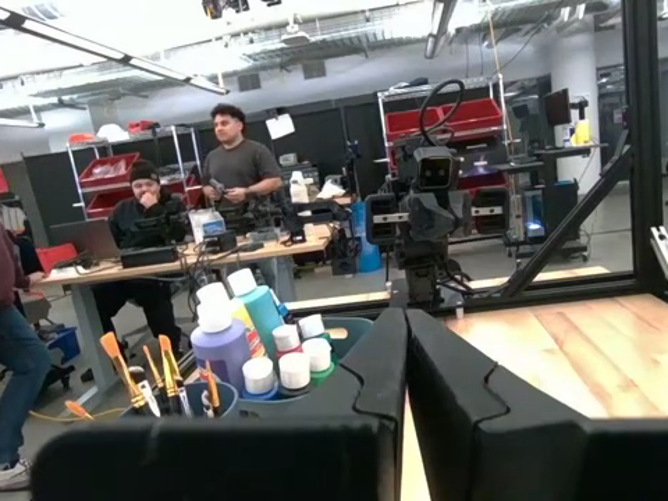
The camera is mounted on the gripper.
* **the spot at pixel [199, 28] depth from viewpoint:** 4.163 metres
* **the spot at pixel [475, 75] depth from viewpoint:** 4.523 metres
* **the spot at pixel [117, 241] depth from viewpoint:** 2.764 metres
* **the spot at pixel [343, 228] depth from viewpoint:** 2.277 metres
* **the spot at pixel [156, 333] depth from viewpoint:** 2.907 metres
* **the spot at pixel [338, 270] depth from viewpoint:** 2.280 metres
